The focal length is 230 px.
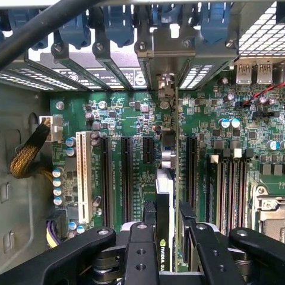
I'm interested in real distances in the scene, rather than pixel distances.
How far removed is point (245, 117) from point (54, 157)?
0.186 metres

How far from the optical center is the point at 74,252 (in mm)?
86

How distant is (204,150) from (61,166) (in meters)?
0.138

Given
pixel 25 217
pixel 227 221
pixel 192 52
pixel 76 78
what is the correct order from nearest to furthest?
pixel 192 52, pixel 76 78, pixel 25 217, pixel 227 221

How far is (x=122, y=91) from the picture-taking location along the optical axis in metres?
0.220

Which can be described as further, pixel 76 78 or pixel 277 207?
pixel 277 207

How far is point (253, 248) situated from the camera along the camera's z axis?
0.298 feet

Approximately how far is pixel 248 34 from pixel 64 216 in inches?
8.46

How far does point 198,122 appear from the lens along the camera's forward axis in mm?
218

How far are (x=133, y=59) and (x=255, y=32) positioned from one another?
0.236 feet

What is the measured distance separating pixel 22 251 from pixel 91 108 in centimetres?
13.7

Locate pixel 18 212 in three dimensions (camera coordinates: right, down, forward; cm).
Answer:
(-10.0, 5.6, 18.9)

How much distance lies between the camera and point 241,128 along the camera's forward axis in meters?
0.216

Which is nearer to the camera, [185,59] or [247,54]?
[185,59]

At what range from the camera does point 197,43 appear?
0.108 meters

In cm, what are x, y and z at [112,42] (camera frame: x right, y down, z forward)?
(-1.4, -4.7, 11.0)

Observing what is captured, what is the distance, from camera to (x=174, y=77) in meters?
0.160

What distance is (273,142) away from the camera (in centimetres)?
21.2

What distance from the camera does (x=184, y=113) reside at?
21.9cm

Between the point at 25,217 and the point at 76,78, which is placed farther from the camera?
the point at 25,217

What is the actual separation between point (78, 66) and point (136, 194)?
136mm

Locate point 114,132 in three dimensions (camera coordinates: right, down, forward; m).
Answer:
(-0.026, -0.009, 0.223)

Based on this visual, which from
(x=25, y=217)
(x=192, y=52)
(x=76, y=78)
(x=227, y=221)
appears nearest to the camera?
(x=192, y=52)
